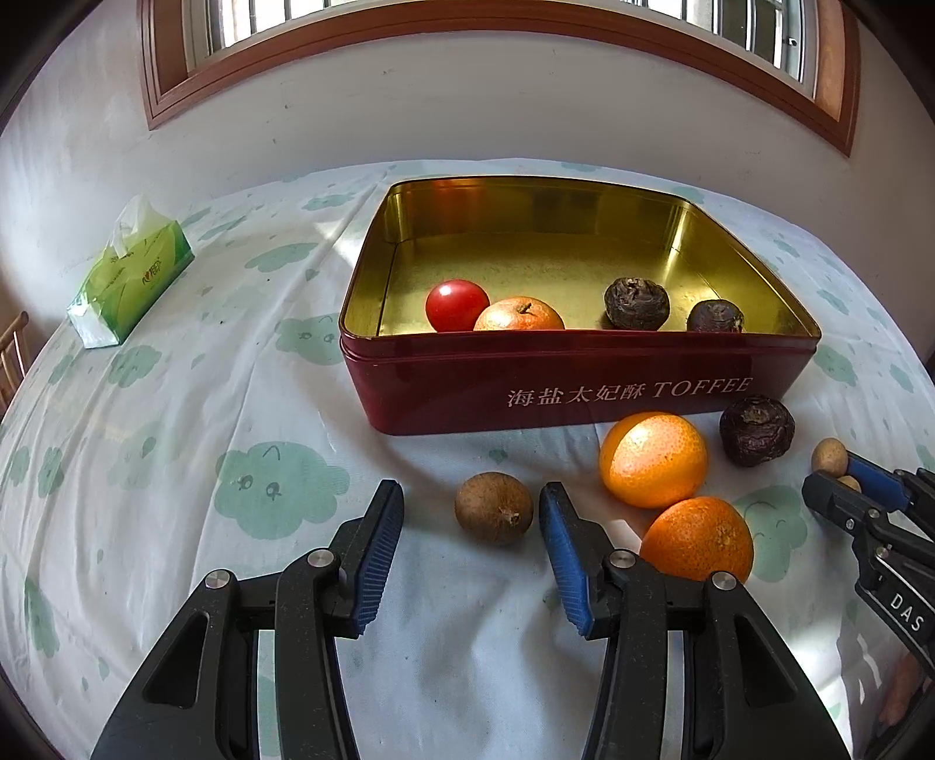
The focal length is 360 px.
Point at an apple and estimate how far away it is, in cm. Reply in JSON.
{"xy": [518, 316], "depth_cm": 14.3}
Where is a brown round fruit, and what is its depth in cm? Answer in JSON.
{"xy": [494, 507], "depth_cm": 10.7}
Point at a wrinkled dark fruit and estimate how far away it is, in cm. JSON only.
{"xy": [755, 430], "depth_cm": 11.9}
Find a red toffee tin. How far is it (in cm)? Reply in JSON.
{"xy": [585, 386], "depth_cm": 13.1}
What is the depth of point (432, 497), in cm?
13.0
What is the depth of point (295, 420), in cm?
15.2
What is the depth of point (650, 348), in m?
0.12
